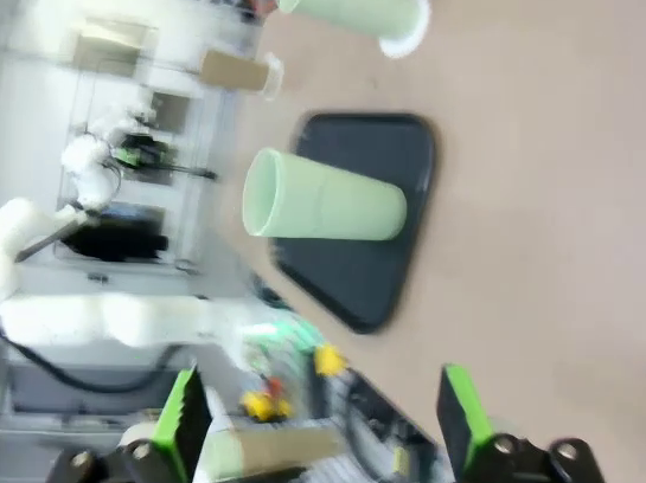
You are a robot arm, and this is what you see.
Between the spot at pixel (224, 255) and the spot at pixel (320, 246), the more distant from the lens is the spot at pixel (224, 255).
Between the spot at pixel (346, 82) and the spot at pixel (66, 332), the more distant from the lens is the spot at pixel (66, 332).
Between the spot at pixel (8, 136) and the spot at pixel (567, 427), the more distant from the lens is the spot at pixel (8, 136).
